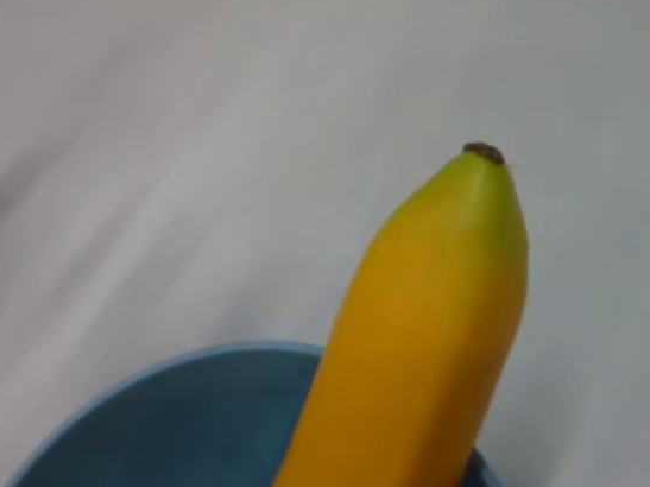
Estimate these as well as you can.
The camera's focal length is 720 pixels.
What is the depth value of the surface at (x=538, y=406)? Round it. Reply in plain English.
Looking through the camera, the surface at (x=538, y=406) is about 25 cm away.

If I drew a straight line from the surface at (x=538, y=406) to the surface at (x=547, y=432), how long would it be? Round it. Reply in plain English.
From the surface at (x=538, y=406) to the surface at (x=547, y=432) it is 1 cm.

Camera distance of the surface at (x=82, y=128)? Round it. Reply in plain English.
The surface at (x=82, y=128) is at a depth of 40 cm.

